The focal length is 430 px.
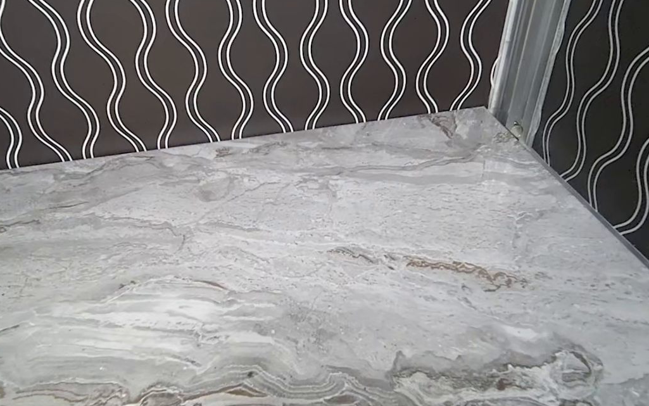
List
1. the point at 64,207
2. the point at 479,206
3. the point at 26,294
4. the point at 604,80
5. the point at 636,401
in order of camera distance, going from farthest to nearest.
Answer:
the point at 604,80 > the point at 64,207 > the point at 479,206 > the point at 26,294 > the point at 636,401

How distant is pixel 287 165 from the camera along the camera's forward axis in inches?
15.44

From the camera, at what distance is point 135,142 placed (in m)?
0.465

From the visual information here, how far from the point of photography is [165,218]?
336 mm

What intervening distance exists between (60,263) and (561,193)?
37.8 cm

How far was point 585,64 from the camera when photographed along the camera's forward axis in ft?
1.365

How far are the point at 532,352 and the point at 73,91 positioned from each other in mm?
456

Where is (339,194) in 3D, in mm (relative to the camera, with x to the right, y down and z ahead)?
(11, -4, 351)

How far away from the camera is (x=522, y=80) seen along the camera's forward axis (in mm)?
482

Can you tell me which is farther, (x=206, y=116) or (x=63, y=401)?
(x=206, y=116)

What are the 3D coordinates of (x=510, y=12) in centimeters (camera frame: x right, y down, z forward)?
(18.1, -17.2, 45.9)

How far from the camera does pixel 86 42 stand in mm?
414

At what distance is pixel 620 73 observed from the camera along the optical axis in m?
0.375

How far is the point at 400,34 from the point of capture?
455mm

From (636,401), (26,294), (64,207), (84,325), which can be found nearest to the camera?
(636,401)

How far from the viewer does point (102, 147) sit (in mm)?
462

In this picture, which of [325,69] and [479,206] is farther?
[325,69]

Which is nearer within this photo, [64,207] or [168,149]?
[64,207]

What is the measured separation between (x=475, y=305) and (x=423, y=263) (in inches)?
1.70

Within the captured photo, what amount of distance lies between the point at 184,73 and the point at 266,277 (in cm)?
25.6

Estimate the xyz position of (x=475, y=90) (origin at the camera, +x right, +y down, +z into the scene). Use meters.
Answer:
(0.163, -0.112, 0.495)

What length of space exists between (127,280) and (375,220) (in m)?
0.182

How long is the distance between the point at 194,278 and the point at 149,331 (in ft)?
0.152
